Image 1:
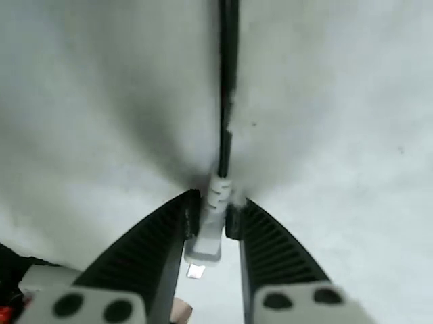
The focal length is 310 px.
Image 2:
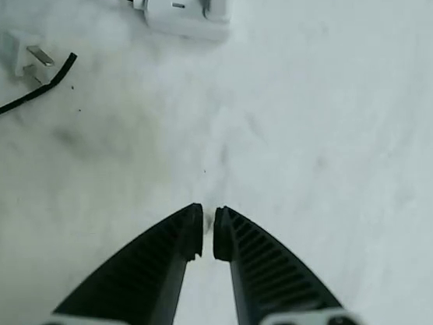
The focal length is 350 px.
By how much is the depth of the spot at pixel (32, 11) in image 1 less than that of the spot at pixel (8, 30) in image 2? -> 10.3 cm
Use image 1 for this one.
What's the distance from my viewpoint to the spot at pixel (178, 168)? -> 13.3 cm
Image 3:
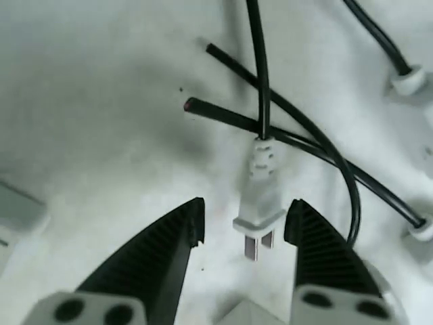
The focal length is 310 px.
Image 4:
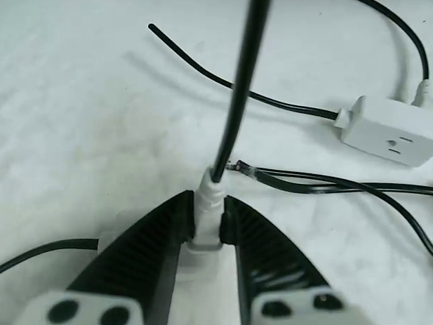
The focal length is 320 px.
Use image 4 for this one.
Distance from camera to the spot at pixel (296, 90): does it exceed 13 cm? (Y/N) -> Y
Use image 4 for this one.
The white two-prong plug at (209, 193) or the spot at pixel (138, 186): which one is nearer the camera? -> the white two-prong plug at (209, 193)
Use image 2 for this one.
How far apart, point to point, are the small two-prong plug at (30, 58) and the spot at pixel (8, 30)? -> 2.2 cm
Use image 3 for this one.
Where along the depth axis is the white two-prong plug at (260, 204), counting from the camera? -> 14.4 cm
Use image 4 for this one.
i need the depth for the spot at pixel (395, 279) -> 15.8 cm
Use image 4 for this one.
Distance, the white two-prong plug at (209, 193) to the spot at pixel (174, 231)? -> 2.1 cm
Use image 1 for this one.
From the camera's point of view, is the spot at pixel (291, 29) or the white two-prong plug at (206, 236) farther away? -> the white two-prong plug at (206, 236)
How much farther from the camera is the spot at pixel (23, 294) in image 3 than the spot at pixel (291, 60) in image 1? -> 7.7 cm
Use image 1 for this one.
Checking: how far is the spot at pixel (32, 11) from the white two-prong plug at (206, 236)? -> 10.5 cm
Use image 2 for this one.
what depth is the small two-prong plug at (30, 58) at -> 19.5 cm
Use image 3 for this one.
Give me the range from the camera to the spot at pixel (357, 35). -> 13.9 cm
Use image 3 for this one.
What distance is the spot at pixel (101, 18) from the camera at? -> 12.8 cm
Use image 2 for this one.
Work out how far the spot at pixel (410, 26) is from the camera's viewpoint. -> 20.9 cm
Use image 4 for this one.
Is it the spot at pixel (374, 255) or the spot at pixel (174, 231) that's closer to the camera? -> the spot at pixel (174, 231)
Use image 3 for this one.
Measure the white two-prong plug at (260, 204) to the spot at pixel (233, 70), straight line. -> 6.3 cm
